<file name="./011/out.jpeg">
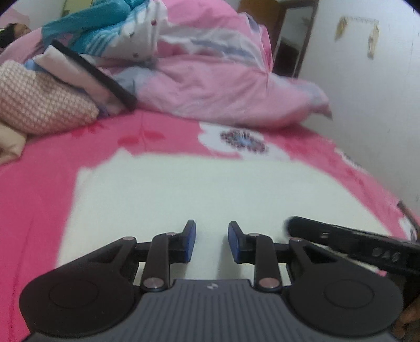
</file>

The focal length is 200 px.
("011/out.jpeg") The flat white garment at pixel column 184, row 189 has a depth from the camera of 20.8 cm.
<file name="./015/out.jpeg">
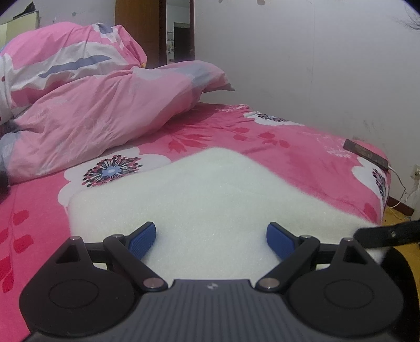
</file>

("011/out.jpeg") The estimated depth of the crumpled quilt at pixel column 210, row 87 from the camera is 56.0 cm.
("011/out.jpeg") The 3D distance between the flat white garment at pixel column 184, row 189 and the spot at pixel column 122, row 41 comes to 60.3 cm.
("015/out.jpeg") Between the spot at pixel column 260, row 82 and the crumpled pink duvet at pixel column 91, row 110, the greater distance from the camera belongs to the spot at pixel column 260, row 82.
